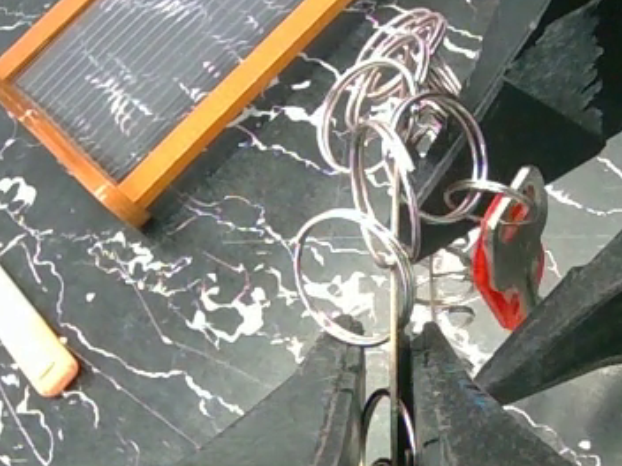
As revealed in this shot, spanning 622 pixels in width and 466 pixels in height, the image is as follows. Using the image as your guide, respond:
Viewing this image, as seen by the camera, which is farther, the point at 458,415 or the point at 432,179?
the point at 432,179

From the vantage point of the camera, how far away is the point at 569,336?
14.7 cm

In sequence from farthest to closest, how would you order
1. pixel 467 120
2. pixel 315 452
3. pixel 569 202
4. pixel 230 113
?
pixel 230 113, pixel 569 202, pixel 467 120, pixel 315 452

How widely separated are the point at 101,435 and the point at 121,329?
0.183 feet

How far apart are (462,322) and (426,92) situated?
0.639 ft

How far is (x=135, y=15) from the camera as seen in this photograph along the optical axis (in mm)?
509

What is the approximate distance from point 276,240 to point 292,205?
0.070 feet

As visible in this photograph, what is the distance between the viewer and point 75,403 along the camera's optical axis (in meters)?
0.405

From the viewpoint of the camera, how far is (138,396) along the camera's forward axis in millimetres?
391

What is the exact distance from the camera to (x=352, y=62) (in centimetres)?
43.8

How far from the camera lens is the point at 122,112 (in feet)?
1.575

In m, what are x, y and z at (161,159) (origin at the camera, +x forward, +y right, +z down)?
(0.425, -0.079, -0.039)

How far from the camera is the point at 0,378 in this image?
1.417ft

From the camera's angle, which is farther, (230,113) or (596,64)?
(230,113)

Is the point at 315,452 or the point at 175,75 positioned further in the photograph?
the point at 175,75

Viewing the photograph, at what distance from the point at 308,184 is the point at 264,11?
132 millimetres

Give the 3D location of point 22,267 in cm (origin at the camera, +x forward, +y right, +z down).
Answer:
(46.4, -16.6, 2.0)

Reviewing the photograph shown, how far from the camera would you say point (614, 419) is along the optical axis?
294 millimetres

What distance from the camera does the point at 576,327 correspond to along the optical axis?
0.145m

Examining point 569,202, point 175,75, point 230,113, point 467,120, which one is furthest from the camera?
point 175,75

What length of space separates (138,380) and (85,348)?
0.138 feet

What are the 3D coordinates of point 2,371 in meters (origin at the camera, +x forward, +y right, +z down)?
(0.433, -0.165, 0.075)

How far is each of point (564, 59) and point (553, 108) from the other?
1.4 centimetres
